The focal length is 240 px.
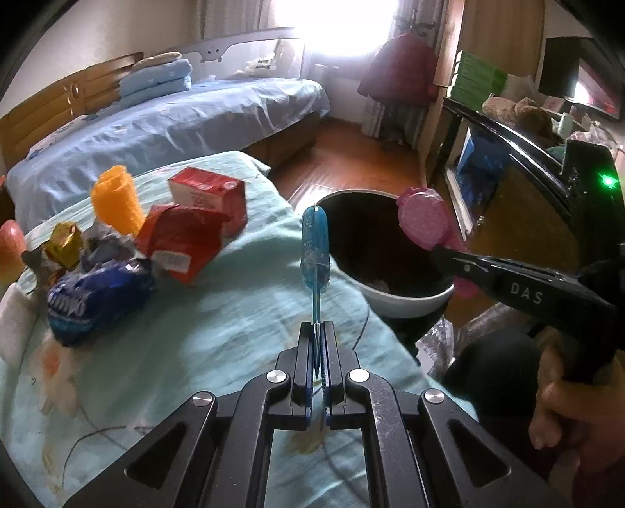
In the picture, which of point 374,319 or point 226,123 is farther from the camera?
point 226,123

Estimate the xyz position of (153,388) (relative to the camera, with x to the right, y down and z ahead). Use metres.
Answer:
(-0.107, 0.079, 0.116)

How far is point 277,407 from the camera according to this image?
0.227 ft

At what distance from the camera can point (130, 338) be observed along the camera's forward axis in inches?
5.30

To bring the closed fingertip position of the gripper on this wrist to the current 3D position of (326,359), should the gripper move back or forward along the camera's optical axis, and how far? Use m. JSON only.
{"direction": "back", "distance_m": 0.039}

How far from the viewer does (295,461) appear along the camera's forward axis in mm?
102

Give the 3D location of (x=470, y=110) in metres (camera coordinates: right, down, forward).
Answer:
(0.591, -0.607, 0.633)

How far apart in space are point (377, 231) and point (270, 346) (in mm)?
286

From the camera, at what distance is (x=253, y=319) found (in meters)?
0.164

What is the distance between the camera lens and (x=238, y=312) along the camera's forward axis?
0.167 meters

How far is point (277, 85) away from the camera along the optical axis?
3.151ft

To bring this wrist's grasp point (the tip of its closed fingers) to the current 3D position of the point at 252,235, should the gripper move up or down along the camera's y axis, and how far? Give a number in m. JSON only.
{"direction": "up", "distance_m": 0.063}

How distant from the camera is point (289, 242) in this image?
8.20 inches

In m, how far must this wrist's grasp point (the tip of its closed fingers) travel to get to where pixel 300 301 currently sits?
0.050

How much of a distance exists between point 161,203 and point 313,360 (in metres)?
0.271

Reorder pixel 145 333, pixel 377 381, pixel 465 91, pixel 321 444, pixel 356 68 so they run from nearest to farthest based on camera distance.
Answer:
pixel 377 381, pixel 321 444, pixel 145 333, pixel 465 91, pixel 356 68

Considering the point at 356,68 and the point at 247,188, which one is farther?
the point at 356,68

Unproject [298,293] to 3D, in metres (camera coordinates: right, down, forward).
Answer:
(-0.014, 0.020, 0.183)

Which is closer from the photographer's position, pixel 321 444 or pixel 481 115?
pixel 321 444

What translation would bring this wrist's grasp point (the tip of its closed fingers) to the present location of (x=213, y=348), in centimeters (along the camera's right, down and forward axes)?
(-6.9, 1.9, 1.4)

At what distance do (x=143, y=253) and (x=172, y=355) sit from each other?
77 millimetres

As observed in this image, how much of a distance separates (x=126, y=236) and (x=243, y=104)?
795 millimetres

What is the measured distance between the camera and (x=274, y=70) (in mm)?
1353

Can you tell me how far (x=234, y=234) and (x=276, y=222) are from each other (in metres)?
0.043

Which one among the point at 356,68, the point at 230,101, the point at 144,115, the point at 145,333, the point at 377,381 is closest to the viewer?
the point at 377,381

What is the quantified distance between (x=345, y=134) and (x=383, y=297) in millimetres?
2185

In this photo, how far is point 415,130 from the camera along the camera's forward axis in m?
1.886
